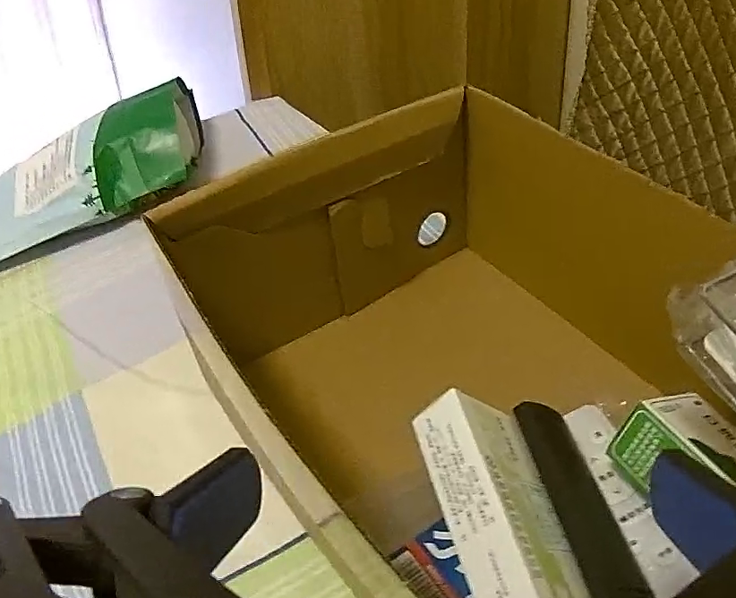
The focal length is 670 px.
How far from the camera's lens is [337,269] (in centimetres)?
41.0

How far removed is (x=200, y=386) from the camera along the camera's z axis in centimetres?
40.6

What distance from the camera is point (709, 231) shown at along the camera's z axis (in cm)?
27.9

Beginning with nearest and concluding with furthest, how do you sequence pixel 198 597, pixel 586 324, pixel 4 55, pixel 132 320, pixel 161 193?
pixel 198 597 → pixel 586 324 → pixel 132 320 → pixel 161 193 → pixel 4 55

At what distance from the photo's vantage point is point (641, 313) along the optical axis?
349 millimetres

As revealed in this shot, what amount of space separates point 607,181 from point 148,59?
0.975m

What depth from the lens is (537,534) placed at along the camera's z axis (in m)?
0.229

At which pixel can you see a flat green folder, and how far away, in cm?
(26, 226), 51.4 cm

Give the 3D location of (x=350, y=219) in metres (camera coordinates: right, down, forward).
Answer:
(-0.011, -0.047, 0.393)

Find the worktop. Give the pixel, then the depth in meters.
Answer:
(26, 369), 0.428 meters

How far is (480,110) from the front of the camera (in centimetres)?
39.0

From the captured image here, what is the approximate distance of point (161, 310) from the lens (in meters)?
0.461

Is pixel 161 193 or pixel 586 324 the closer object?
pixel 586 324

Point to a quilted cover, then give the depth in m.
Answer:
[733, 82], 0.638 m

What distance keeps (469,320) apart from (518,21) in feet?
1.956

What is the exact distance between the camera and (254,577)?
310mm

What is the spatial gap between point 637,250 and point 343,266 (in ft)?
0.575

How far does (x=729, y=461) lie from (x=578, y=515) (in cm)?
7.2

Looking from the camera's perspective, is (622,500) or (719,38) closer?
(622,500)

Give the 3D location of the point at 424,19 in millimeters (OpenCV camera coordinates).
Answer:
(62, -339, 759)
